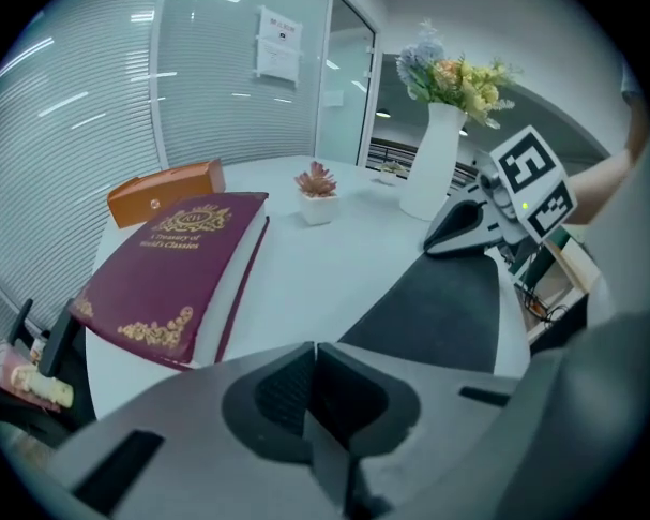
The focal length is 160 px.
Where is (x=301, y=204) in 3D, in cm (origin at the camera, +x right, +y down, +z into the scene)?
(-3.5, -8.4, 23.4)

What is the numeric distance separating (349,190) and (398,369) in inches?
16.69

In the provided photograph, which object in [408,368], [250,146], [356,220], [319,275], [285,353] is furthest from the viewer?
[250,146]

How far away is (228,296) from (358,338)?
0.112 metres

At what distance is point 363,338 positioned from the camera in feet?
0.418

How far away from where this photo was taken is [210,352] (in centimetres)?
8.3

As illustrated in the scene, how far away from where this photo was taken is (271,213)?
0.264m

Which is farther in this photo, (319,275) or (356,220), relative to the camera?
(356,220)

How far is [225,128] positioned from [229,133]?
0.127 ft

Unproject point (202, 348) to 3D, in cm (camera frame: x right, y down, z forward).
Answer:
(-7.2, 5.3, 7.4)

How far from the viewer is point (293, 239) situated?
0.698 ft

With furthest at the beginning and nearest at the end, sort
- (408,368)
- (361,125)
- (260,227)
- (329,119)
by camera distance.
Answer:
1. (361,125)
2. (329,119)
3. (260,227)
4. (408,368)

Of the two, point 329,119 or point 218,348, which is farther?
point 329,119

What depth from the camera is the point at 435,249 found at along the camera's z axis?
19.9cm

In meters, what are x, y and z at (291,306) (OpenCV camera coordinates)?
(-0.029, 0.041, 0.137)

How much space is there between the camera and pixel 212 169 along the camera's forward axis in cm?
25.1

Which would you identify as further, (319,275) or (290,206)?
(290,206)

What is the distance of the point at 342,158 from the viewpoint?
180.0 centimetres

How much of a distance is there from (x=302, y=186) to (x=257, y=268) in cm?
13.2

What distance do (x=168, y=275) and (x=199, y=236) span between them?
0.050 metres

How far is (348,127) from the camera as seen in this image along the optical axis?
5.180 feet

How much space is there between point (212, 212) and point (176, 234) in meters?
0.049

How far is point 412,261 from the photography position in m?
0.207
